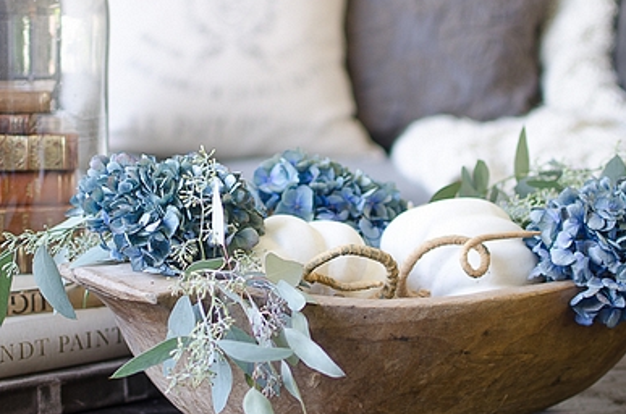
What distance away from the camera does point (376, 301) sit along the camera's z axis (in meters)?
0.59

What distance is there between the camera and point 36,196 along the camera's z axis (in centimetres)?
80

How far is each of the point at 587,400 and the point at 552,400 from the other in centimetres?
13

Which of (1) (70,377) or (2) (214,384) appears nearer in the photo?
(2) (214,384)

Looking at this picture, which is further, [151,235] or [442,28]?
[442,28]

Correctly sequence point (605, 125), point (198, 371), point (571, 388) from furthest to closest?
point (605, 125)
point (571, 388)
point (198, 371)

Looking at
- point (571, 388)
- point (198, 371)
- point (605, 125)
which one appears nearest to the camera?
point (198, 371)

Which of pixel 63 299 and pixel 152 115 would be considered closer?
pixel 63 299

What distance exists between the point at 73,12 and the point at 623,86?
1361 mm

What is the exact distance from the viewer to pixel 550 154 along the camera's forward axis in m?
1.71

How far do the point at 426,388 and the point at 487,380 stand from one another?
1.6 inches

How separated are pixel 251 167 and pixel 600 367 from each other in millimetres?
1174

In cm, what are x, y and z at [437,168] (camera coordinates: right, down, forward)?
(19, -6, 172)

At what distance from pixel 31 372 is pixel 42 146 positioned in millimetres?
163

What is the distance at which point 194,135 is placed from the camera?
1879 mm

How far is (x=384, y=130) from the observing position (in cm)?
206

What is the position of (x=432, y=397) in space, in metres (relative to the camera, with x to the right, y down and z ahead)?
(0.07, 0.10, 0.63)

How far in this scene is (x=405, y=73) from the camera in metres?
2.04

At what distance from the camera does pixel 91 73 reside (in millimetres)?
914

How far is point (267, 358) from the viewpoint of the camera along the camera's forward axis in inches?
21.0

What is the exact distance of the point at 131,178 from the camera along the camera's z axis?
62 cm

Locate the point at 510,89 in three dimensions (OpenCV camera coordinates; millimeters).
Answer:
(355, -212, 2033)

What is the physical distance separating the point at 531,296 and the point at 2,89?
43cm
